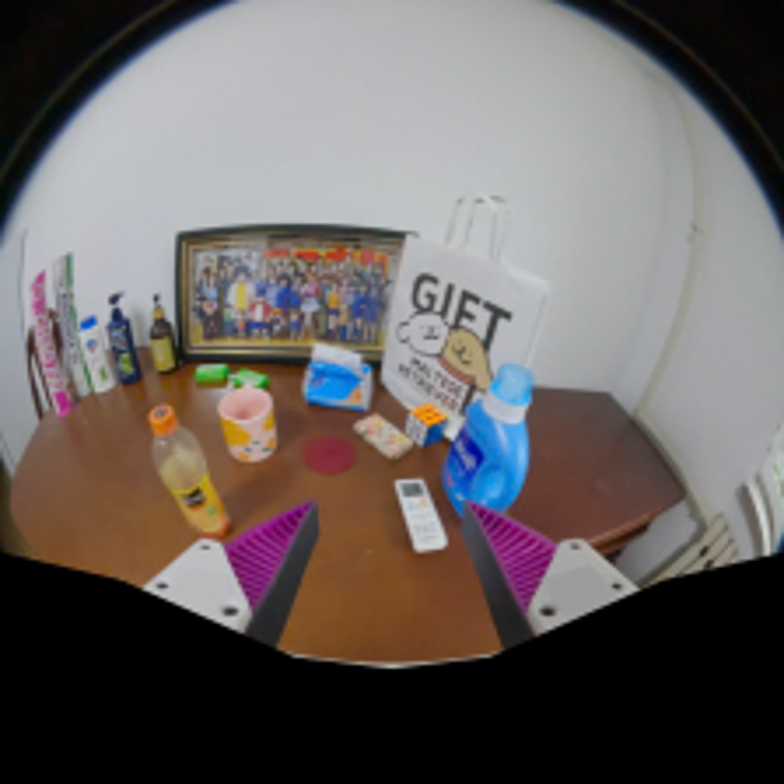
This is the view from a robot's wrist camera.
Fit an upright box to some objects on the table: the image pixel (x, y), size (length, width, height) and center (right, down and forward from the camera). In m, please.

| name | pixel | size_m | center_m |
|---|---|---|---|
| orange drink bottle | [180, 463] | [0.075, 0.048, 0.198] | [-0.251, 0.118, 0.306] |
| yellow and white cup | [246, 414] | [0.102, 0.097, 0.094] | [-0.252, 0.059, 0.487] |

